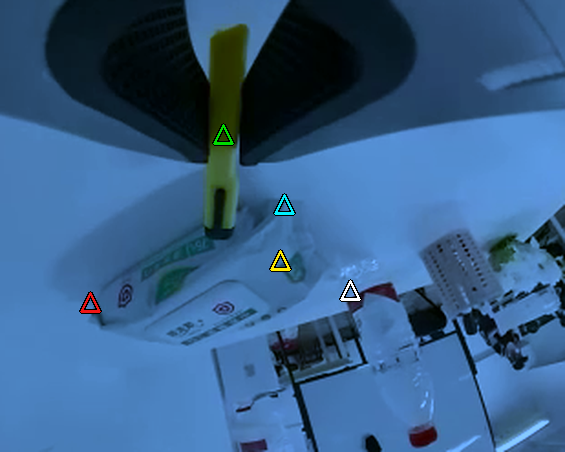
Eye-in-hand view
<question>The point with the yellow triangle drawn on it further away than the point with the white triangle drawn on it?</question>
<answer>No.</answer>
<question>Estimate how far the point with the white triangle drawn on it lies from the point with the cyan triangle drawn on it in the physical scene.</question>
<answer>20.3 cm</answer>
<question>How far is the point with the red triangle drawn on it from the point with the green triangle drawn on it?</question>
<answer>They're about 22.3 cm apart.</answer>
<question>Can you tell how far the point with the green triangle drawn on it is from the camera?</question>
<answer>The camera is 10.8 cm from the point with the green triangle drawn on it.</answer>
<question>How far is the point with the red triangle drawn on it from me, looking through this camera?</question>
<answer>Looks like 21.8 cm.</answer>
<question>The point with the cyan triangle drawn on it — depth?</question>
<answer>Estimated at 17.3 cm.</answer>
